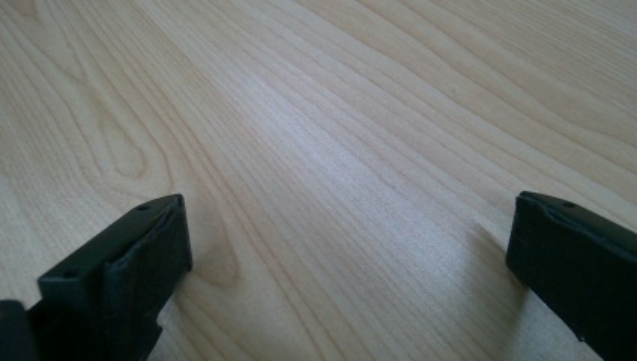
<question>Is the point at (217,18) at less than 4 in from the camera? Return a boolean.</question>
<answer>false</answer>
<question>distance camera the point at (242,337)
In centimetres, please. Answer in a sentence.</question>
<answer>In this image, the depth of the point at (242,337) is roughly 8.6 cm.</answer>
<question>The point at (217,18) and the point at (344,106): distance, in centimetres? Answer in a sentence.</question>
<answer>The straight-line distance between the point at (217,18) and the point at (344,106) is 7.3 cm.</answer>
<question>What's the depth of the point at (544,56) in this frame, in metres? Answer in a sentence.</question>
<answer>Measured from the camera, the point at (544,56) is 0.133 m away.</answer>
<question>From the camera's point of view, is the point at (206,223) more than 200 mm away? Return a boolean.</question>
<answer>false</answer>
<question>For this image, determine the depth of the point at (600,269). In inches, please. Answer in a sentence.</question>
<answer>The distance between the lens and the point at (600,269) is 2.4 in.</answer>
